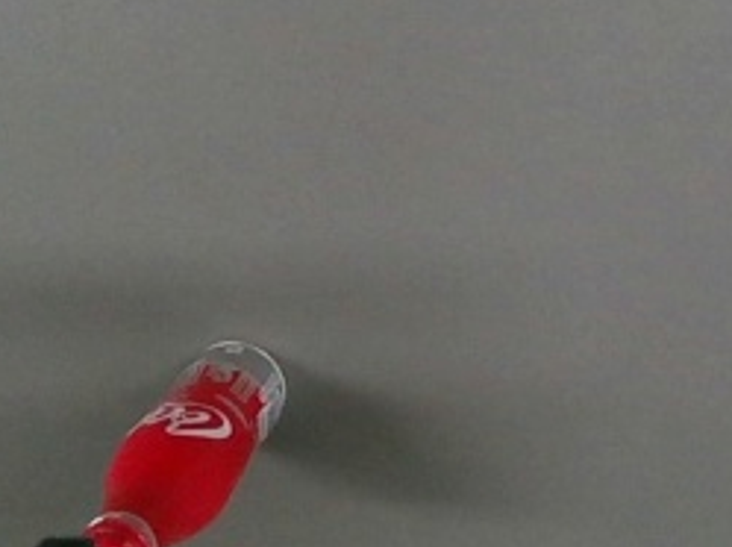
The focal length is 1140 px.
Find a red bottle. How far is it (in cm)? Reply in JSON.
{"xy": [174, 472], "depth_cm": 47.0}
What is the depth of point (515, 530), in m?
0.611
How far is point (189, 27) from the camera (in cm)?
56.7
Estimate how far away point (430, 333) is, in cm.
59.2
